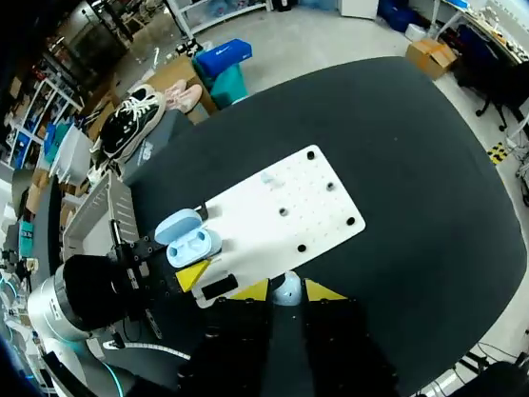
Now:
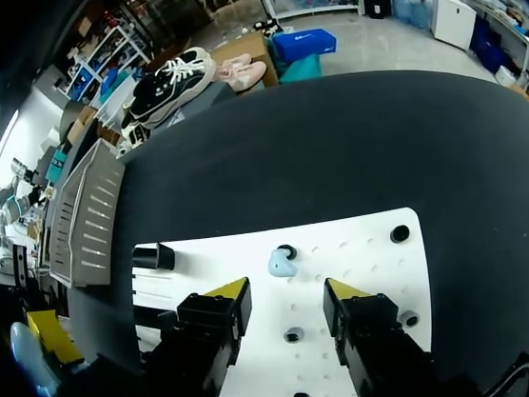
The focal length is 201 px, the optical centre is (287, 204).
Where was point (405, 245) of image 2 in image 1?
[315, 159]
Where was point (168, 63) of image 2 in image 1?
[124, 104]
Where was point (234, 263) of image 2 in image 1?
[241, 196]
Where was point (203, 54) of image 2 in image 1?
[150, 90]
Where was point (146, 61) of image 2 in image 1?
[78, 108]
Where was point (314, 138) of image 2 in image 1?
[260, 129]
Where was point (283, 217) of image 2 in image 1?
[257, 168]
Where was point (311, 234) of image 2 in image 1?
[273, 169]
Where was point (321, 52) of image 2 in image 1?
[240, 60]
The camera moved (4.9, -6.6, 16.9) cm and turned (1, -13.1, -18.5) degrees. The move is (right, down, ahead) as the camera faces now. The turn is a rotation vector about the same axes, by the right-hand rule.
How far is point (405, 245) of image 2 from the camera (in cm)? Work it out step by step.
Match in image 1: (315, 159)
Lens distortion: too large to triangulate
Estimated depth ≈ 12.3 cm
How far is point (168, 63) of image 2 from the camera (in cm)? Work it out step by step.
Match in image 1: (124, 104)
Lens distortion: too large to triangulate
Estimated depth ≈ 44.0 cm
